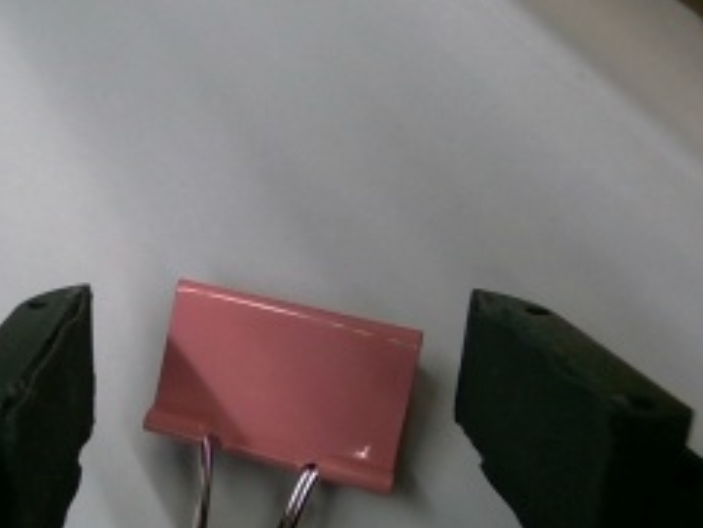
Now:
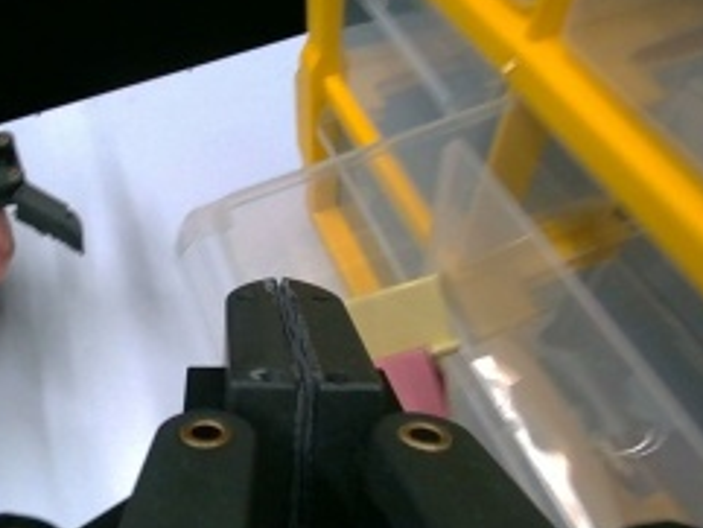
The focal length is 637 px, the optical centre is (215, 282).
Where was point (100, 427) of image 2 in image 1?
out of view
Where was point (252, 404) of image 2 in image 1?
on the gripper
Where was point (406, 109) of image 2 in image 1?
out of view
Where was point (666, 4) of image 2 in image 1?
out of view
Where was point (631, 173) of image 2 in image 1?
out of view
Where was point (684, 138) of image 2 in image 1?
out of view
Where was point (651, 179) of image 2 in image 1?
out of view
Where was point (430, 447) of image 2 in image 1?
on the gripper
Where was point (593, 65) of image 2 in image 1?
out of view
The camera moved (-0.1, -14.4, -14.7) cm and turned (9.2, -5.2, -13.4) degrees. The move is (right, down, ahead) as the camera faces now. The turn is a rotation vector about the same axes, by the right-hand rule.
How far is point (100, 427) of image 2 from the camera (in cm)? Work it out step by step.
Same point in image 1: out of view, so can't triangulate
Depth by eye ~ 34.7 cm
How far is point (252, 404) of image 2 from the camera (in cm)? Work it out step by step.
Same point in image 1: it moves with the camera, so can't triangulate
Depth by eye ~ 8.1 cm
